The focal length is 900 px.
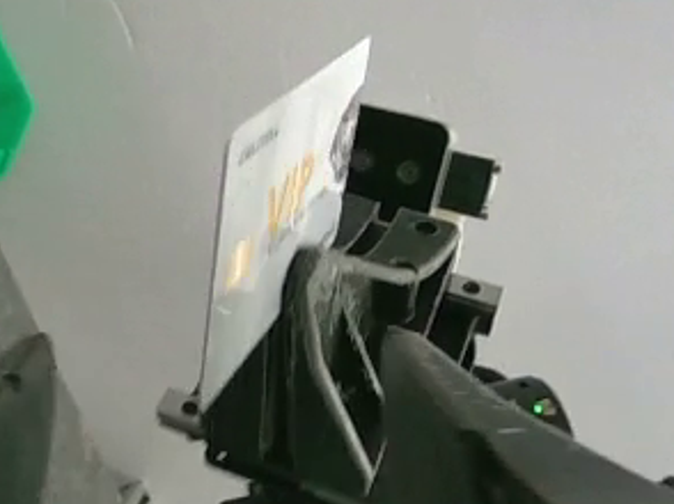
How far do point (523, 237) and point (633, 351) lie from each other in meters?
0.129

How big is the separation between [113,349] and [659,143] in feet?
1.554

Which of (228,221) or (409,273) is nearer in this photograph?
(228,221)

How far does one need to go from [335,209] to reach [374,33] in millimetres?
534

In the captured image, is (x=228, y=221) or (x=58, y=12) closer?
(x=228, y=221)

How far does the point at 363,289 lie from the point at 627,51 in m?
0.557

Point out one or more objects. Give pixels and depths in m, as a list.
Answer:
- white credit card [283,214]: 0.181 m

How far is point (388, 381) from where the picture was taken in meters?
0.141

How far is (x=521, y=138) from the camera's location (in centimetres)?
74.0

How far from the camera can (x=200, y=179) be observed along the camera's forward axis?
2.445ft

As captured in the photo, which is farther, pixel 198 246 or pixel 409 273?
pixel 198 246

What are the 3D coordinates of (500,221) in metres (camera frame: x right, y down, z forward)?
(0.130, -0.025, 0.746)

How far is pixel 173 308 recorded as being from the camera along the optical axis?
2.478 ft

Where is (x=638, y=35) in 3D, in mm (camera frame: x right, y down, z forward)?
(232, -169, 729)

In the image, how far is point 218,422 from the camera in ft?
0.797

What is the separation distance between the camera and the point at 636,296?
754 millimetres

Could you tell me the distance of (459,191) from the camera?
35.1 cm

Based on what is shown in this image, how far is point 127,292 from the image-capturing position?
2.462ft
